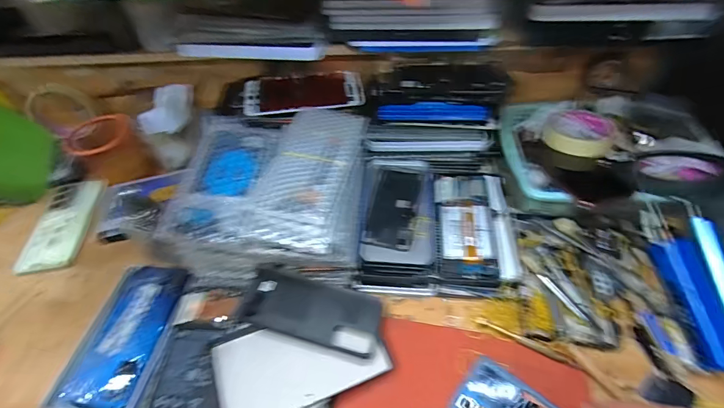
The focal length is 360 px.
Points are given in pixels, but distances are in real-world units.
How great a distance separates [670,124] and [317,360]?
57.3 cm

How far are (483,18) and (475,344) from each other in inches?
13.74

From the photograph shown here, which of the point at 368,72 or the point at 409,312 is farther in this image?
the point at 368,72

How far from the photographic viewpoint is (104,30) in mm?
436

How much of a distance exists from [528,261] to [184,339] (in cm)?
41.2

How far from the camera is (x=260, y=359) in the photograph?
0.375 metres

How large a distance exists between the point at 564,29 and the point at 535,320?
323 mm

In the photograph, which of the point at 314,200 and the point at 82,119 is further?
the point at 82,119

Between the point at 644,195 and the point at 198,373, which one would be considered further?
the point at 644,195

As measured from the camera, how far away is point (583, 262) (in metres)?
0.437

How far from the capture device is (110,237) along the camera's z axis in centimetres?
52.5

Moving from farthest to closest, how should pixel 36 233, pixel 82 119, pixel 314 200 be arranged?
pixel 82 119 → pixel 36 233 → pixel 314 200

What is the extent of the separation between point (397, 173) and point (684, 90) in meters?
0.432

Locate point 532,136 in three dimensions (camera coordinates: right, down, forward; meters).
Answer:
(0.256, -0.101, 0.543)

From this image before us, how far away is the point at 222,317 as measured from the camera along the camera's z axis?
406mm

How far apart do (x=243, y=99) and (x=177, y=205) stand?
0.582 ft

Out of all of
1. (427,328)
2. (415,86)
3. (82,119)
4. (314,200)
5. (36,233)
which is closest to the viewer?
(314,200)

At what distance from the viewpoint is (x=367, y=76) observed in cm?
51.7

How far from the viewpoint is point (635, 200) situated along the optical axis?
433 millimetres

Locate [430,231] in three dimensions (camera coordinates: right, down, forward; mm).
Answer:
(88, 36, 465)

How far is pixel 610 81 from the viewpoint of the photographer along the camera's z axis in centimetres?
49.9

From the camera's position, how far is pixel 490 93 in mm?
460

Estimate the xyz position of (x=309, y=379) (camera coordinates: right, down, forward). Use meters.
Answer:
(-0.053, 0.179, 0.369)
